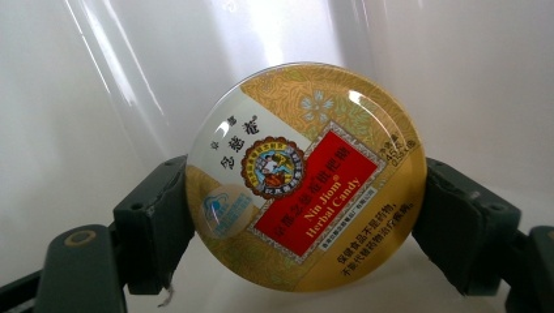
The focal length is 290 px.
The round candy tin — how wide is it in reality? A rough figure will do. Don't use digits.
six centimetres
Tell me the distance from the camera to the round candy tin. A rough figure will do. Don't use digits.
seven centimetres
